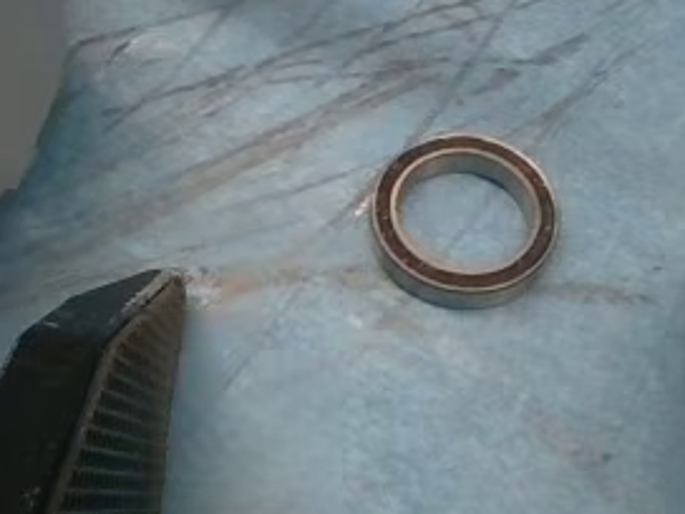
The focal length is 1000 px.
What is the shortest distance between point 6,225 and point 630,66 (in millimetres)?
82

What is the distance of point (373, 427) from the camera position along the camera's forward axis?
10.4cm

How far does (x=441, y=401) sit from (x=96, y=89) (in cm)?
5.8

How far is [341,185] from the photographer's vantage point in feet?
0.390

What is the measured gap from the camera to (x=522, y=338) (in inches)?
4.32

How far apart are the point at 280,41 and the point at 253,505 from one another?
2.39 inches

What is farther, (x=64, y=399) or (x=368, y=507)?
(x=368, y=507)

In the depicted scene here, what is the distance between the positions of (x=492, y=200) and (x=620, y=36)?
34 millimetres

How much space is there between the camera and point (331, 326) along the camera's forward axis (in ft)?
0.360

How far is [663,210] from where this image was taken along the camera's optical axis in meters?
0.119

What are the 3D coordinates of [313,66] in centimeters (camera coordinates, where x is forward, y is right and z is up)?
(12.8, -0.4, 2.5)

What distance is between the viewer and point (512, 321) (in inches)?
4.36

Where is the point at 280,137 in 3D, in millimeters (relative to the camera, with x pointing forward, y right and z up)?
(122, -8, 15)

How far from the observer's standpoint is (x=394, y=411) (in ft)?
0.344

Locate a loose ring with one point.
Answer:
(467, 220)

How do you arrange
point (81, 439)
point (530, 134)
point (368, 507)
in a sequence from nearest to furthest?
point (81, 439) → point (368, 507) → point (530, 134)

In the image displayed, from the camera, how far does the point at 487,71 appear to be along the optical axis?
12.9 cm

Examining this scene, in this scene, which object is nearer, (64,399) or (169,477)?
(64,399)
